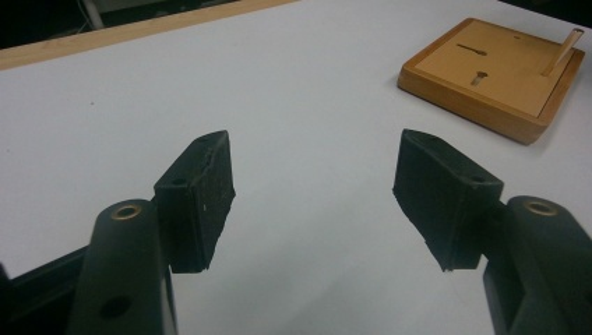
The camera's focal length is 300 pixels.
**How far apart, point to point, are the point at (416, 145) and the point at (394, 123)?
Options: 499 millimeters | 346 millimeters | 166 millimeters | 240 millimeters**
166 millimeters

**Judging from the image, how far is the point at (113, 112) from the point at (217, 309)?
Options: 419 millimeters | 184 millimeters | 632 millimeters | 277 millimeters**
184 millimeters

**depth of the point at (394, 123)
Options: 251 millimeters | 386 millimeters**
251 millimeters

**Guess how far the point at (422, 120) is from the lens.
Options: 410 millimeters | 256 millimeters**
256 millimeters

